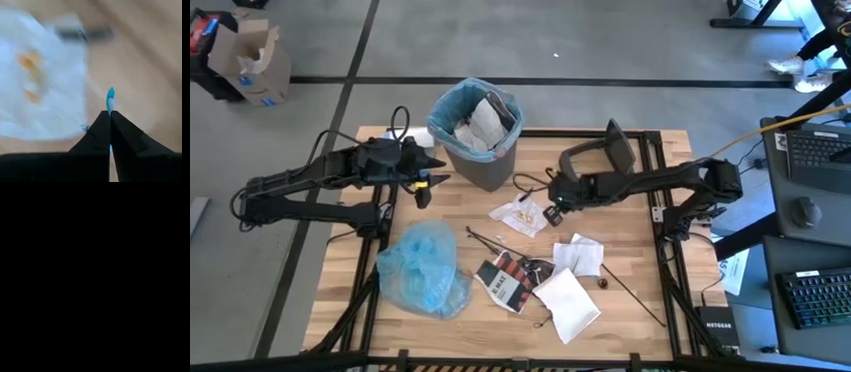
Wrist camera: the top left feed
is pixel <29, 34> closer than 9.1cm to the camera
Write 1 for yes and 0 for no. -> 0
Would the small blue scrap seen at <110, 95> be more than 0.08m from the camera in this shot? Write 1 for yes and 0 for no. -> 1
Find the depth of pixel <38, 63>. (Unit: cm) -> ~20.1cm
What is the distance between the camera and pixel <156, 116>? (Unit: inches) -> ~7.0in
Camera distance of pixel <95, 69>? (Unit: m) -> ~0.193m
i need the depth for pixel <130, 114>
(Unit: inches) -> ~7.1in
